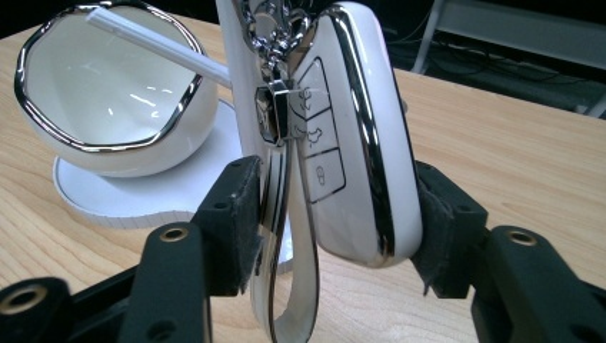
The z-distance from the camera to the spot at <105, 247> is 22.7cm.
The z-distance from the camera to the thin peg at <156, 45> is 11.4cm.
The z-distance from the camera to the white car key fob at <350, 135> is 7.7cm.
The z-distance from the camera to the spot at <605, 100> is 122.2cm.
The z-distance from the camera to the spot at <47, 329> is 5.1cm.
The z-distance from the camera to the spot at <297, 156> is 9.4cm.
